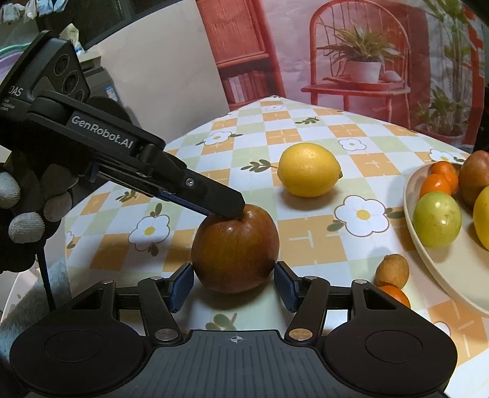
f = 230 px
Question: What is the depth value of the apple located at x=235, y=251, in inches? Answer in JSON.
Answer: {"answer_in": 4.9}

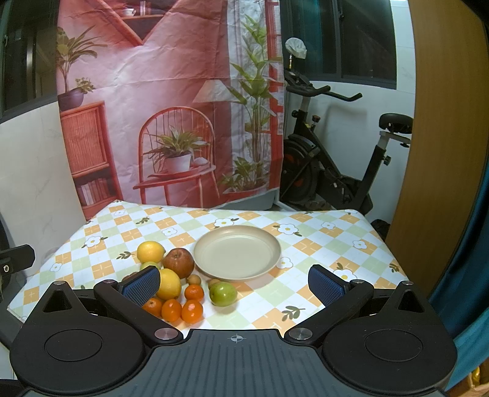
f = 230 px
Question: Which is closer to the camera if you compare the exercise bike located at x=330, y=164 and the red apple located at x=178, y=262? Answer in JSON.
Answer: {"answer": "red apple"}

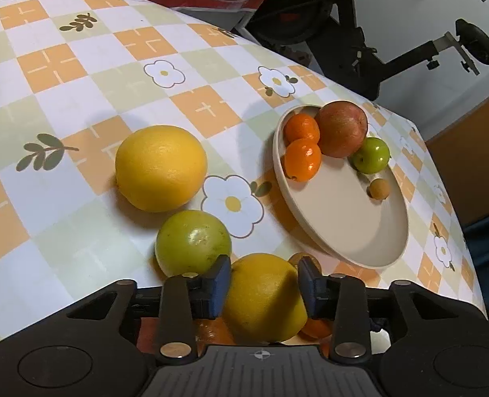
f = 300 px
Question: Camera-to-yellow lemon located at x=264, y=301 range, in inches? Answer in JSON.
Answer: {"answer_in": 5.8}

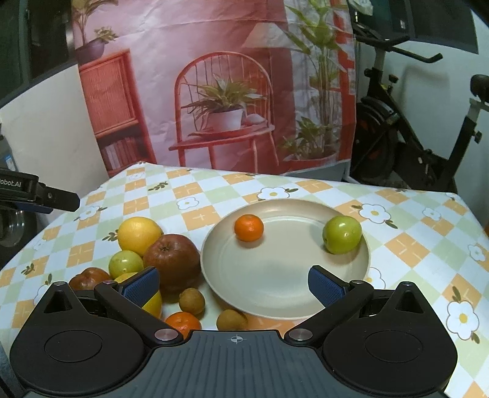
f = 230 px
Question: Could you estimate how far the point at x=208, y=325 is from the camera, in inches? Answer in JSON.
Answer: {"answer_in": 8.2}

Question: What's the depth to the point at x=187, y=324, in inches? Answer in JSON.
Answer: {"answer_in": 7.2}

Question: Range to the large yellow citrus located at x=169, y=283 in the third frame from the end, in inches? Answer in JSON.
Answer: {"answer_in": 15.2}

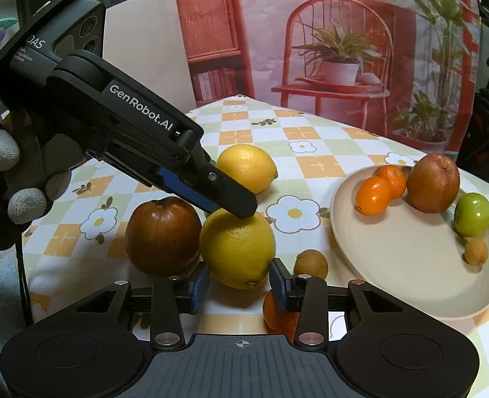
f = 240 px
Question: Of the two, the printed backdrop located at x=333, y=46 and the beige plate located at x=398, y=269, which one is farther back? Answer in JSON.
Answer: {"answer": "printed backdrop"}

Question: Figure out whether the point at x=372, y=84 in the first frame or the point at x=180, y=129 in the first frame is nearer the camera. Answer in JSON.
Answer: {"answer": "point at x=372, y=84 in the first frame"}

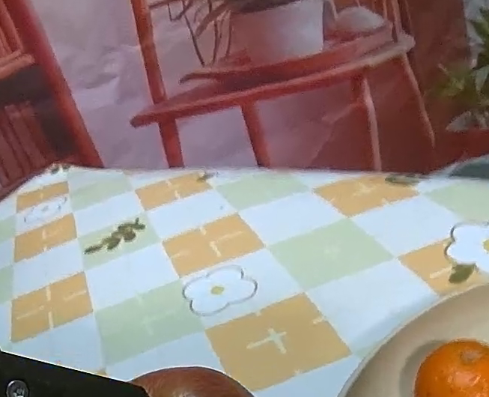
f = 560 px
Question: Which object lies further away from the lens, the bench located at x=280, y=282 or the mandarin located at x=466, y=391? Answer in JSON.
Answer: {"answer": "bench"}

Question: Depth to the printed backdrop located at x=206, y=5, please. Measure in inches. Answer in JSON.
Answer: {"answer_in": 30.1}

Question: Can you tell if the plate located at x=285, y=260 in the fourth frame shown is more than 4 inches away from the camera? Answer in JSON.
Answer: {"answer": true}

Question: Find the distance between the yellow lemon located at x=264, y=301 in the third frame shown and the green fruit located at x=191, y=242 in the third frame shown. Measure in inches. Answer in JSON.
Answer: {"answer_in": 2.0}

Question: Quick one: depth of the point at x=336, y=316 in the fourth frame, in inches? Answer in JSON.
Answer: {"answer_in": 2.5}

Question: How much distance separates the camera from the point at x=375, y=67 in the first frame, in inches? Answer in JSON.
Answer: {"answer_in": 22.4}

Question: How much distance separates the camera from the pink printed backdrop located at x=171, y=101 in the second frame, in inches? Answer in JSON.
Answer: {"answer_in": 37.4}

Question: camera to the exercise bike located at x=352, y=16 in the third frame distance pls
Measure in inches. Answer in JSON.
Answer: {"answer_in": 38.7}

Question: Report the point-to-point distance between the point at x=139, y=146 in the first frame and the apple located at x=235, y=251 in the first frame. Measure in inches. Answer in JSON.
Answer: {"answer_in": 2.9}

